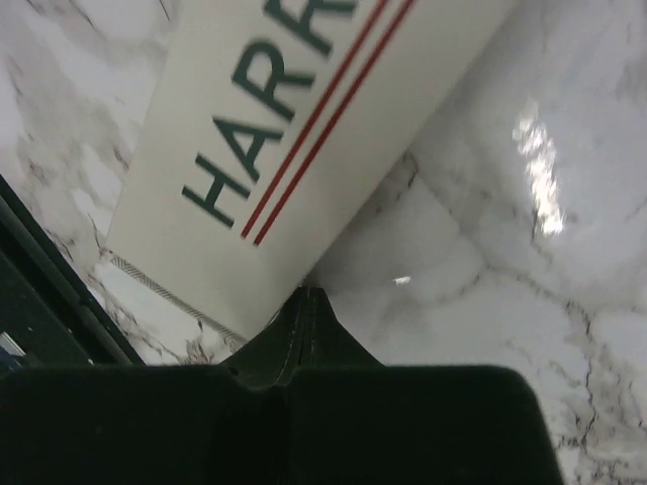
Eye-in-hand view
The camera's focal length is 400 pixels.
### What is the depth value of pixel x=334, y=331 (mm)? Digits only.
98

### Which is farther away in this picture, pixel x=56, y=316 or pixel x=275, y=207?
pixel x=56, y=316

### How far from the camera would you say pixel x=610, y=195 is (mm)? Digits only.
112

